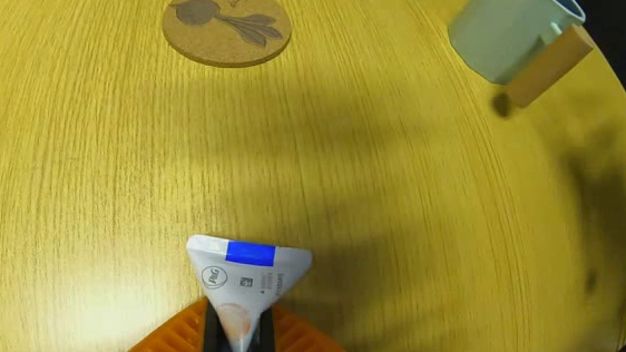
(1) More than 20 cm between the camera and the spot at column 254, row 340? Return a boolean.
Solution: False
(2) Need to know the nearer one: the spot at column 285, row 189 or the spot at column 149, row 300. Reply in plain English.
Solution: Between the spot at column 285, row 189 and the spot at column 149, row 300, the one more in the foreground is the spot at column 149, row 300.
(3) Is the spot at column 398, row 45 nearer than 30 cm to the camera or not? Return a boolean.
Solution: True
